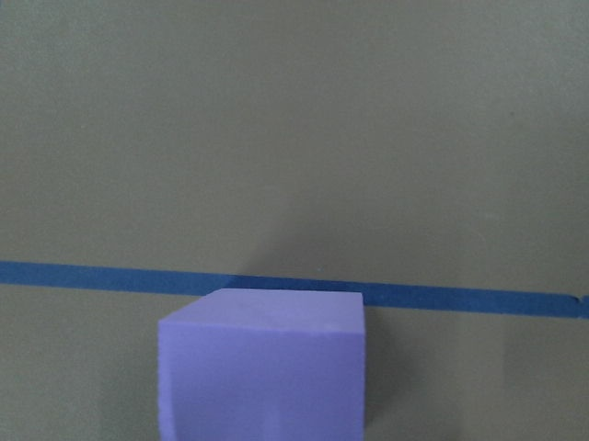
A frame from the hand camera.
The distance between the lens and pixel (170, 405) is 0.120 meters.
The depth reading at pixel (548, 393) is 0.179 meters.
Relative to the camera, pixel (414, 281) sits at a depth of 0.183 meters.
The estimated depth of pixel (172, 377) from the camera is 0.120 meters.
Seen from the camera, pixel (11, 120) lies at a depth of 0.194 meters.
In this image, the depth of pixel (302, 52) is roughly 0.189 meters.
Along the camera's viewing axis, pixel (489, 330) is 0.181 meters out.
